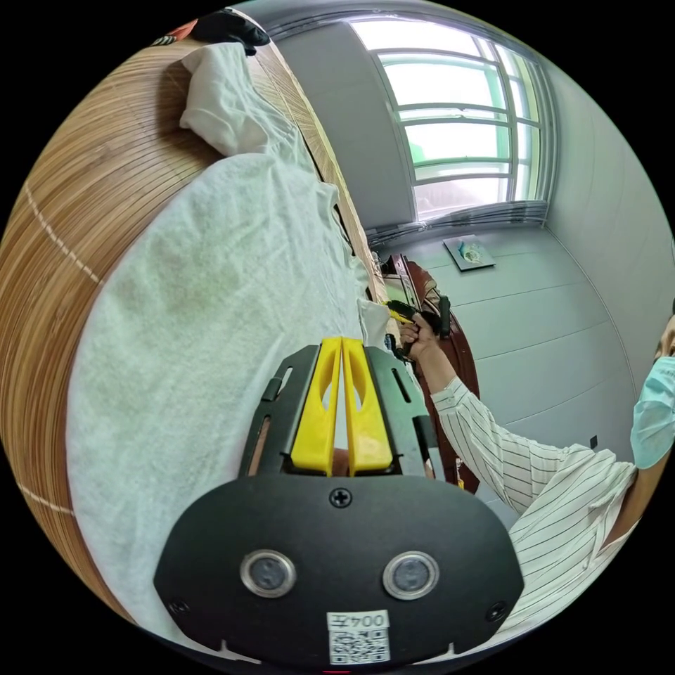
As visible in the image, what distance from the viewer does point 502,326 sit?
2.06 metres

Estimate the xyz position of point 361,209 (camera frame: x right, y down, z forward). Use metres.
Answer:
(0.335, -2.143, 2.721)

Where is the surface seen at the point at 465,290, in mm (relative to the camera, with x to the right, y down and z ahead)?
(1829, -791, 2492)

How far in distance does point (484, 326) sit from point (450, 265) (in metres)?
1.23

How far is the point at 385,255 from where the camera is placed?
10.537 feet

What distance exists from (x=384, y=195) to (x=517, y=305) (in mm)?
2542

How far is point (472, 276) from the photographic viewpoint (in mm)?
2539

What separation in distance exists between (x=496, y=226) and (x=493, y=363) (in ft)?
9.15

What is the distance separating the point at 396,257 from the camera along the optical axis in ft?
9.54

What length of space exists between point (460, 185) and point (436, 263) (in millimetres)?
1521

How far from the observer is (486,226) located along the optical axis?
270.7cm

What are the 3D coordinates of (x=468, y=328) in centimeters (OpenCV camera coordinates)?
(165.0, -20.4, 223.8)

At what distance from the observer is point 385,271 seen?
113.34 inches

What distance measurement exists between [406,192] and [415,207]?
353 millimetres

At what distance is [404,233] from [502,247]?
1798 millimetres

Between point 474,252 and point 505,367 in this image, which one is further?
point 474,252

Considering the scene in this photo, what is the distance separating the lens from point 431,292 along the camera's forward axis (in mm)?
2604

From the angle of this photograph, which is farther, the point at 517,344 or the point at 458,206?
the point at 458,206

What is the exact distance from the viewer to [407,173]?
217.8 cm

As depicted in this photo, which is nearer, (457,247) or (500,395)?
(500,395)

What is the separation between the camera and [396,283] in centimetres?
253.5
